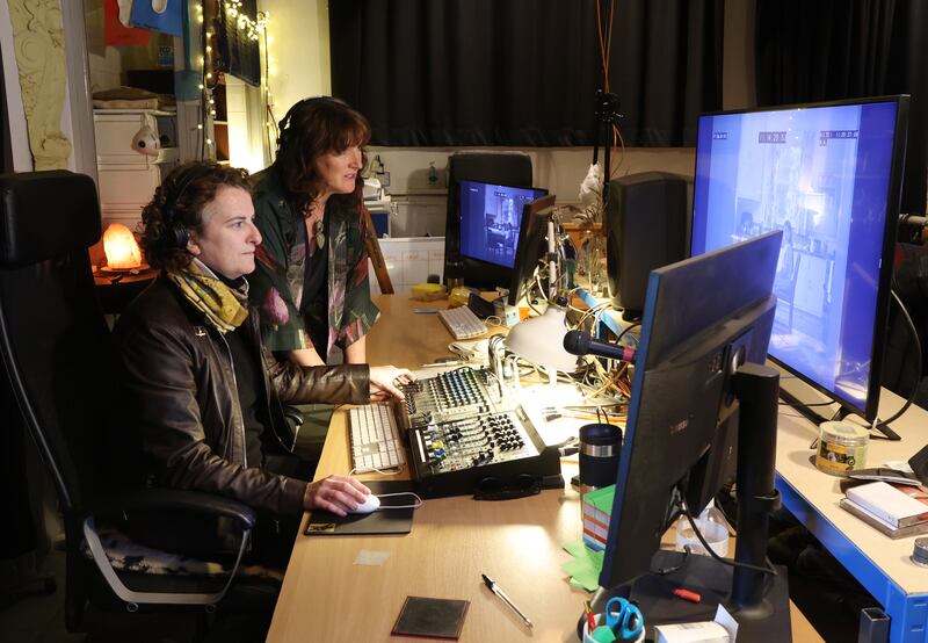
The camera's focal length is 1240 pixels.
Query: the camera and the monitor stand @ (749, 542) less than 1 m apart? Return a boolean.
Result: false
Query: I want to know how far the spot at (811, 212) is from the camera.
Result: 2.25 m
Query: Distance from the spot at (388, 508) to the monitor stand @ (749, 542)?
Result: 0.65 m
